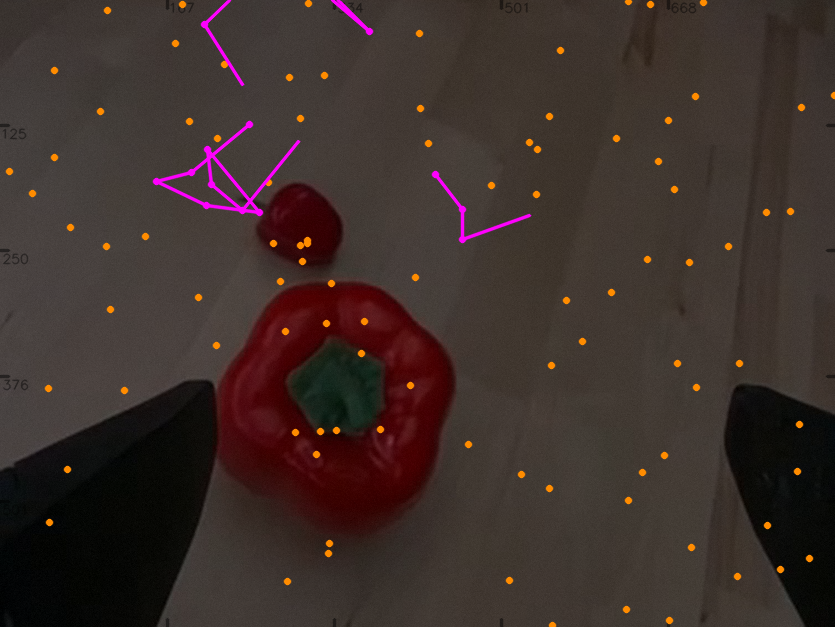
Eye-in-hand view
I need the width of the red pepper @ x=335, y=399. Something like 67 mm.
